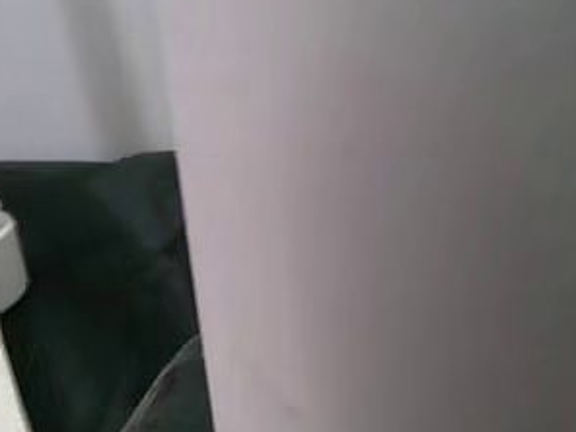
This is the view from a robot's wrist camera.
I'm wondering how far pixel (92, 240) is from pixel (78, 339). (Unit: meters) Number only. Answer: 0.095
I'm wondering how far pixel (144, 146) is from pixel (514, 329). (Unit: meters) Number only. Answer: 0.417
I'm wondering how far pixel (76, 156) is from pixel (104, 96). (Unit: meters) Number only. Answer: 0.040
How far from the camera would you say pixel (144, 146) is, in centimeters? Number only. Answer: 45.2
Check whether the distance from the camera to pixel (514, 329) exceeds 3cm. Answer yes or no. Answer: Yes
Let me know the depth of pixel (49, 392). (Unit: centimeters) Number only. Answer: 26.3
